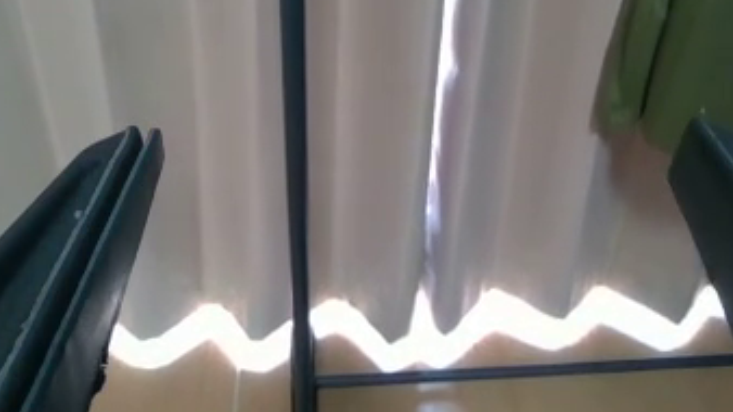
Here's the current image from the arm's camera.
How far is the spot at [81, 11] from where the picture was taken (cm)? Digits only.
75.0
Could you estimate how far the spot at [161, 295] is from the camera (cm)? Digits only.
105.0
Is the separation between the spot at [387, 261] and the camera under 50 cm? Return a boolean.
false
Tell me the distance from the camera to the spot at [272, 196]. I need it in cm. Digits only.
93.5
